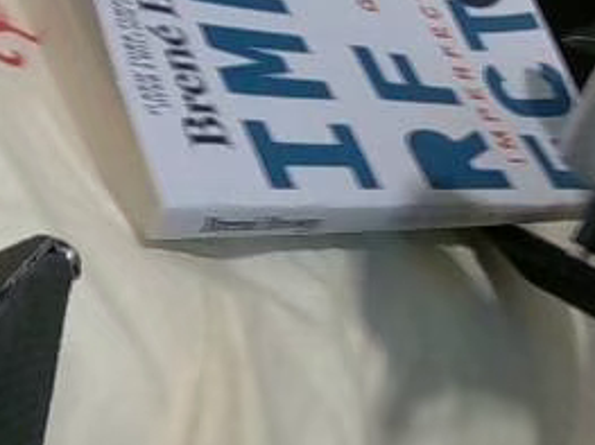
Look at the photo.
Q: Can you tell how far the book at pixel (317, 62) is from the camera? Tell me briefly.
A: Somewhere near 29.2 cm.
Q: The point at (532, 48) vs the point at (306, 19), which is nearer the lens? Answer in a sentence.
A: The point at (306, 19) is closer to the camera.
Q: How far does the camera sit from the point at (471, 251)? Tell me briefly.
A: Roughly 32.7 cm.
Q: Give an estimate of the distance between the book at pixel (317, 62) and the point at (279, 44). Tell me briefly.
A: approx 1.4 cm
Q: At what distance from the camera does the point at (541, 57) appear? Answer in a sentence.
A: That's 35.4 cm.
